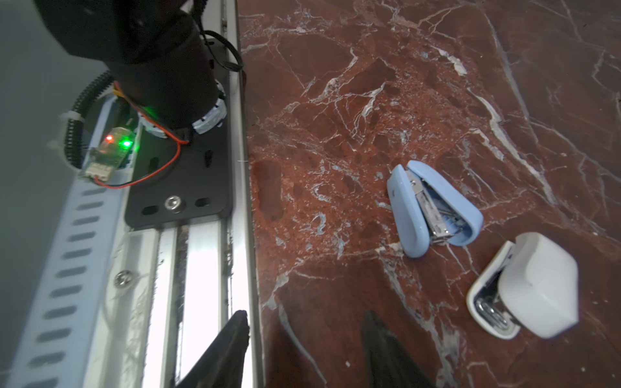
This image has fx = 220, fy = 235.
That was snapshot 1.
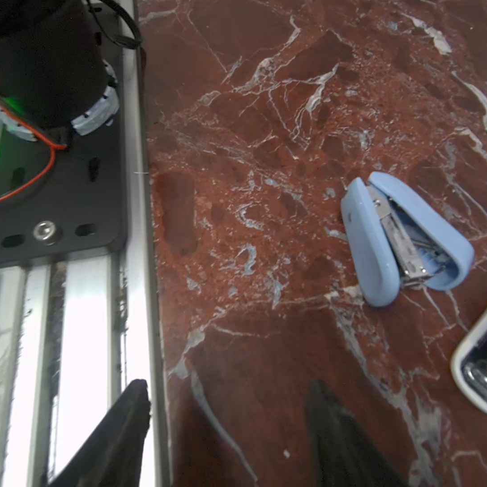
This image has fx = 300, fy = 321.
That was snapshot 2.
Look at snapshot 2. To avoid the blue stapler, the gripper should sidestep left.
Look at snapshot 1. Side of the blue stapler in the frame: right.
